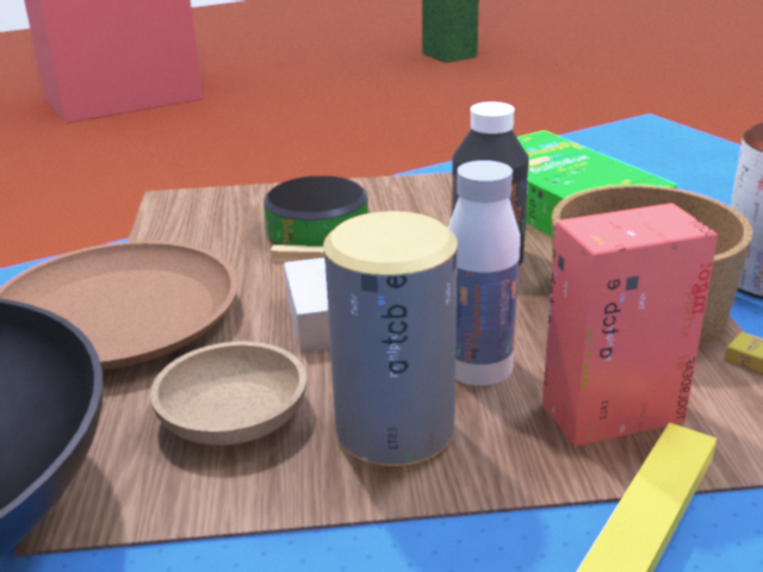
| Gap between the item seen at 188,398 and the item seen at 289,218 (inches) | 6.3 |
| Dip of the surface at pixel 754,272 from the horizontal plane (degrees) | 90 |
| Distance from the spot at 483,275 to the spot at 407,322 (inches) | 3.5 |
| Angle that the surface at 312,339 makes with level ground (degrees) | 90 |
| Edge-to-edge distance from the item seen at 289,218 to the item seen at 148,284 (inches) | 2.4 |
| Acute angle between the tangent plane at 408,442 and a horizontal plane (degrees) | 90 |
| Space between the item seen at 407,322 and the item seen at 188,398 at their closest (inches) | 0.8 |
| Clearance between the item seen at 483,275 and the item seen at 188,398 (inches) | 3.5 |
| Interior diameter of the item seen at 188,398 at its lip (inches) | 3.2 |
